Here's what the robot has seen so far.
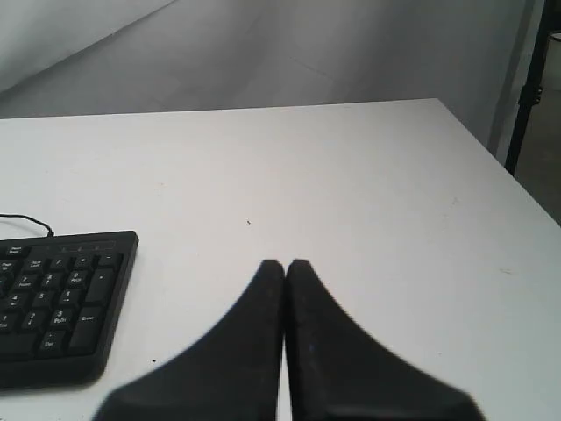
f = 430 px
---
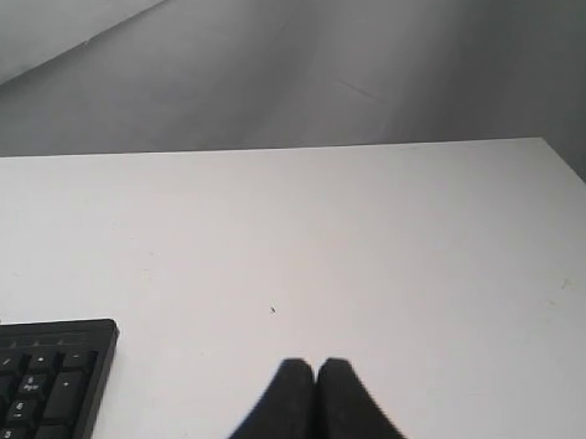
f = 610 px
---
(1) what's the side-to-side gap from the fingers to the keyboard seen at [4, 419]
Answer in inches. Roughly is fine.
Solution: left: 6
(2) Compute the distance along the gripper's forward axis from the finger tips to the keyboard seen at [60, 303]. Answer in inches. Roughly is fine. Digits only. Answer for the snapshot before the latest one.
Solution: 7
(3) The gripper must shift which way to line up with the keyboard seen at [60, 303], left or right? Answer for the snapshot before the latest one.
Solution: left
